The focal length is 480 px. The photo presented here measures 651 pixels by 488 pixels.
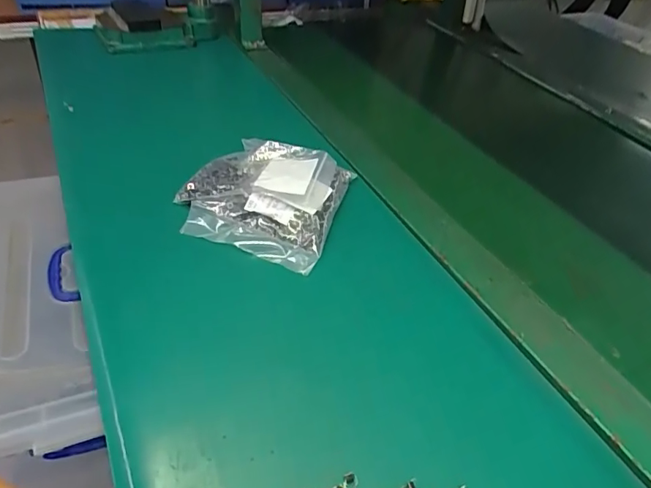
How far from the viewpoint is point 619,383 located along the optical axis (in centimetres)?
36.5

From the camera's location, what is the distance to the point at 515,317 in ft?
1.35

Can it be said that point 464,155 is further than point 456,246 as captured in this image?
Yes

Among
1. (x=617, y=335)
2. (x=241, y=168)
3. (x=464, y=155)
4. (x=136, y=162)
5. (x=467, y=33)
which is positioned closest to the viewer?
(x=617, y=335)

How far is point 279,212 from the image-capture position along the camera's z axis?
1.498 feet

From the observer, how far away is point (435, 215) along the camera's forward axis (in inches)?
19.06

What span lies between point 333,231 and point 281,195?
6.2cm

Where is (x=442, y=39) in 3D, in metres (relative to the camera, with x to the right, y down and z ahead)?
(0.253, -0.442, 1.041)

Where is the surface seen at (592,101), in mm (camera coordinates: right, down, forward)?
(427, -227, 771)

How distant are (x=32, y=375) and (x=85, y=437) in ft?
0.43

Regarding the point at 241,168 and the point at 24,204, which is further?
the point at 24,204

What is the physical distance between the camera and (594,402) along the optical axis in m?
0.35

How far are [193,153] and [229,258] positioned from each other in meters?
0.51

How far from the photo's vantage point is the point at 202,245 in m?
0.45

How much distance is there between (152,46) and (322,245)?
0.52 metres

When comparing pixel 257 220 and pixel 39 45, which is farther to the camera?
pixel 39 45

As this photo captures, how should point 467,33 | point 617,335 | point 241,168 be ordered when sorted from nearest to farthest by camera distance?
point 617,335 < point 241,168 < point 467,33

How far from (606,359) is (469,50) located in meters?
0.86

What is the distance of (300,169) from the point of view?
48.3cm

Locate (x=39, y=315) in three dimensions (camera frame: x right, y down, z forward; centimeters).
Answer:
(-48.9, 12.3, 82.7)

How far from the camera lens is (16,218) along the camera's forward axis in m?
0.93

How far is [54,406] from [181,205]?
16.00 inches

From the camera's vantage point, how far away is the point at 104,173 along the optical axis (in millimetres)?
935
